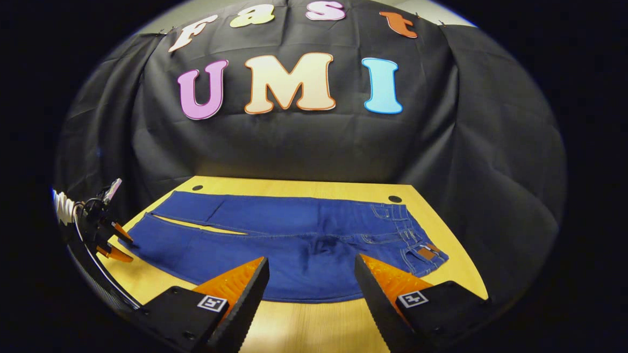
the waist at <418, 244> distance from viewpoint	13.4 in
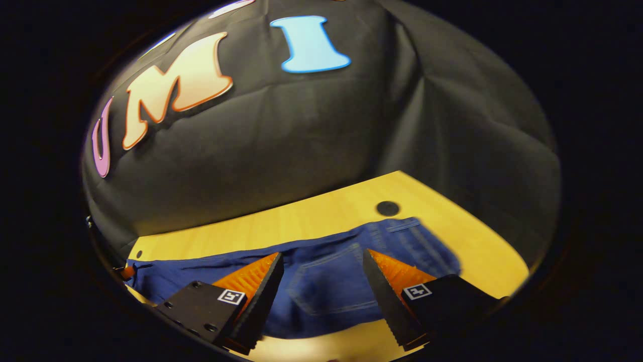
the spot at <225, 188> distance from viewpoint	12.9 in
